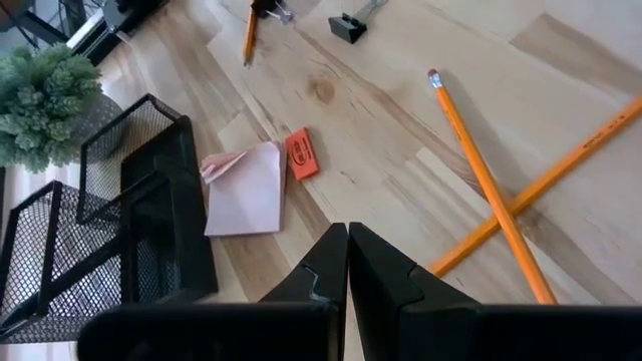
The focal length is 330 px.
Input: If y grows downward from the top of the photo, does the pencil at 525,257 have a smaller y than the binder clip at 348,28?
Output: no
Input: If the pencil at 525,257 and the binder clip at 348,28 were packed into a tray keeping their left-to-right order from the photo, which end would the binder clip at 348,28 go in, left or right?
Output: left
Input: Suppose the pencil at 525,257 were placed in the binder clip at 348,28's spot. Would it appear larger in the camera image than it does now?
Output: no
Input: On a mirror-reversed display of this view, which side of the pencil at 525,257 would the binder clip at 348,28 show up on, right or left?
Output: right
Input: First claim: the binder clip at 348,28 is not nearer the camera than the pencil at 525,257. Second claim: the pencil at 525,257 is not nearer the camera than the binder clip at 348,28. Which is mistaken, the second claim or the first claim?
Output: the second claim
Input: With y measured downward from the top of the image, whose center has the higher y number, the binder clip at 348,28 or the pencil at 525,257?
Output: the pencil
